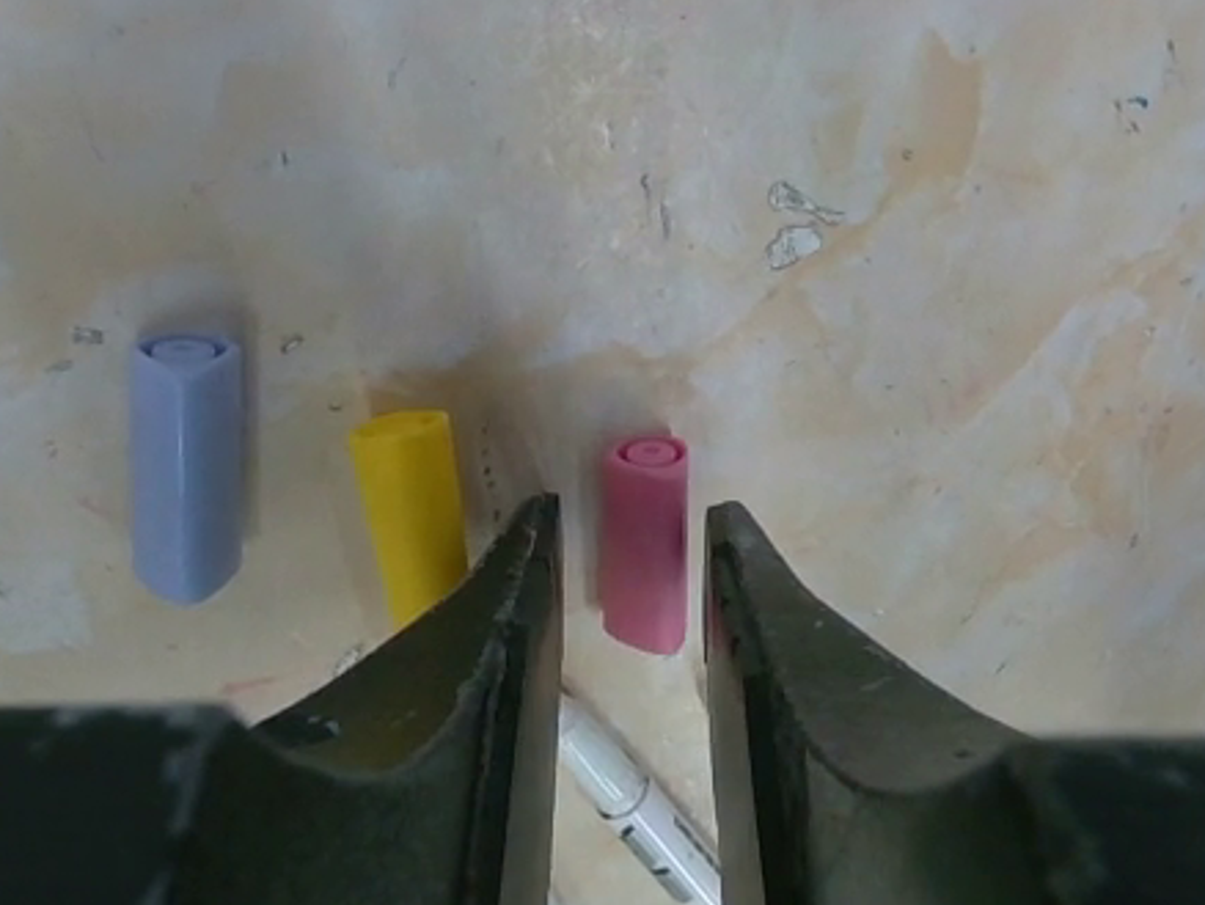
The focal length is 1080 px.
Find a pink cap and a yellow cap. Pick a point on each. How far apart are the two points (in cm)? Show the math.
Pink cap: at (639, 581), depth ≈ 15.4 cm
Yellow cap: at (403, 452), depth ≈ 12.8 cm
Difference in the image plane ≈ 3.5 cm
Depth difference = 15.4 − 12.8 = 2.6 cm
Distance = √(difference in the image plane² + depth difference²) = √(3.5² + 2.6²) = 4.4 cm
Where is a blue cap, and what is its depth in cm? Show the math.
Location: (188, 378)
Edge pixels: (188, 334), (188, 603)
Span in the image = 603 − 334 = 269 px
True span ≈ 3.2 cm
Depth = focal length × true span / span in the image = 1080 × 3.2 / 269 = 12.8 cm
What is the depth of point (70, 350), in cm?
12.2
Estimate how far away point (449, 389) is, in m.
0.140
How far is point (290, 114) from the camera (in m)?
0.120
